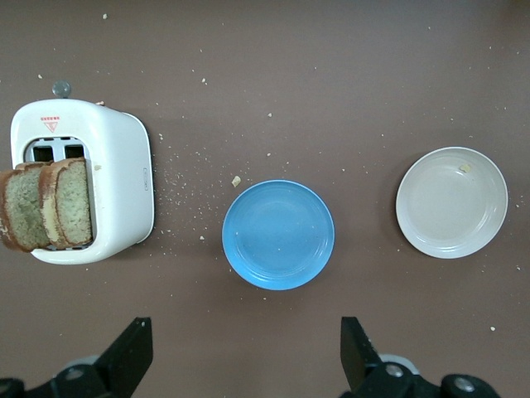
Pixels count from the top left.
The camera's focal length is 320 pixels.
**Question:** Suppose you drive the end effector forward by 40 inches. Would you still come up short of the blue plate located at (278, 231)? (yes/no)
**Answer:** No.

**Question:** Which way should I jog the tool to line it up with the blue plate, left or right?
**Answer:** Right.

